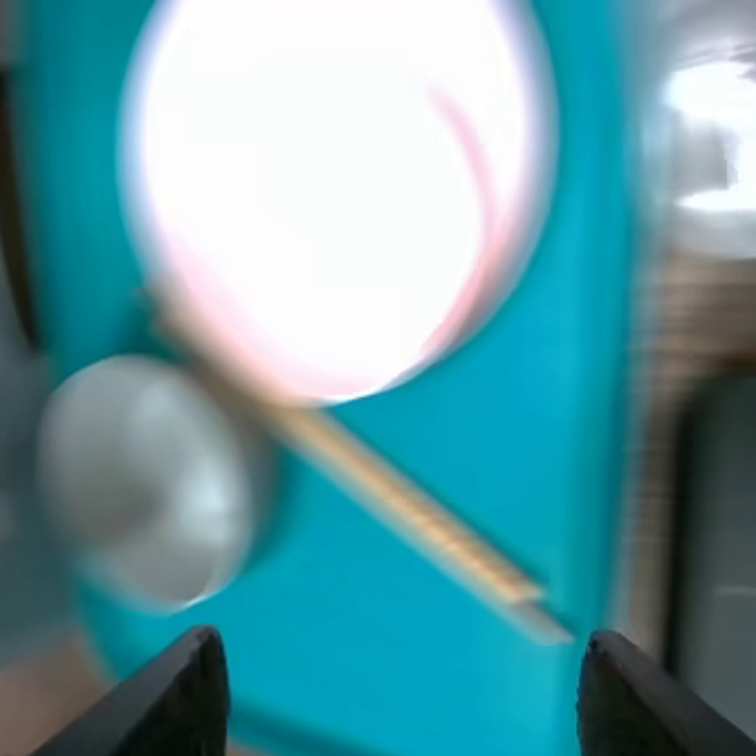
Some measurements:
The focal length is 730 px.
- Would the gripper still be short of the teal tray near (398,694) after advancing 330 mm in the direction it points?
- No
- Sideways distance, fingertips to the teal tray?
- Left 2 mm
